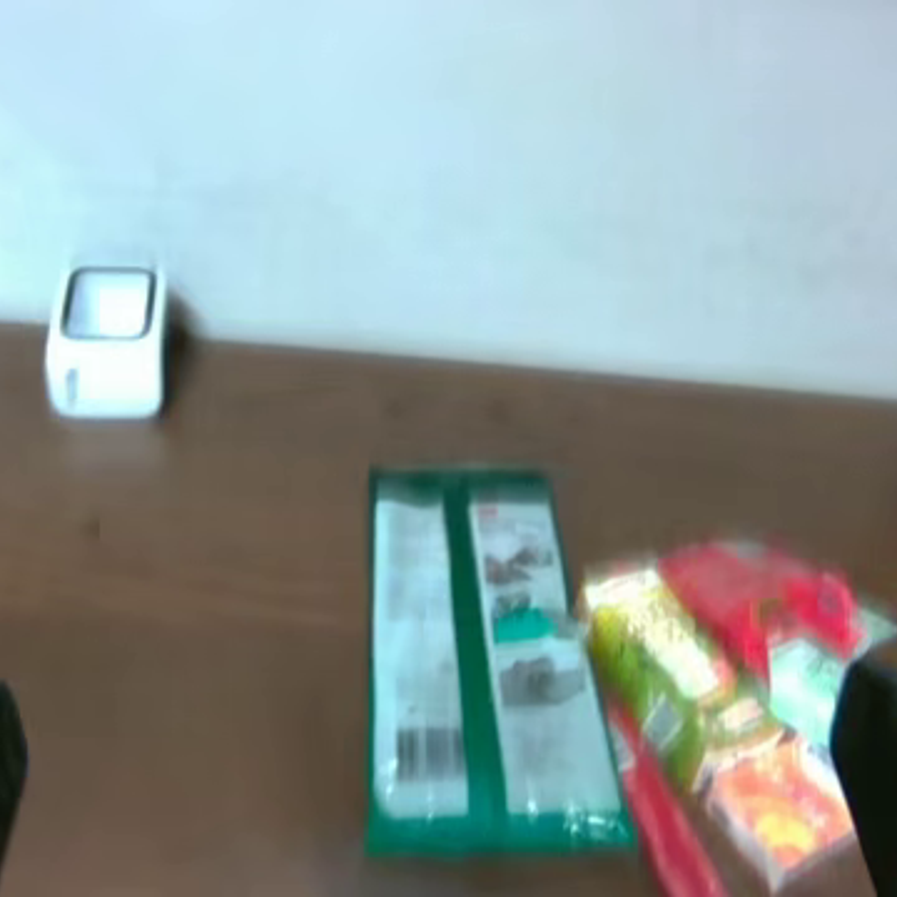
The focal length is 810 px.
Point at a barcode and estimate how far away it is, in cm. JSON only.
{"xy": [427, 746], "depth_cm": 43.8}
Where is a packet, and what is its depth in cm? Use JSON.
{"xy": [494, 776], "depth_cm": 42.7}
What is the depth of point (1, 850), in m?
0.09
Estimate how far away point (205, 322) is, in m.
0.78
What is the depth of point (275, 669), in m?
0.49
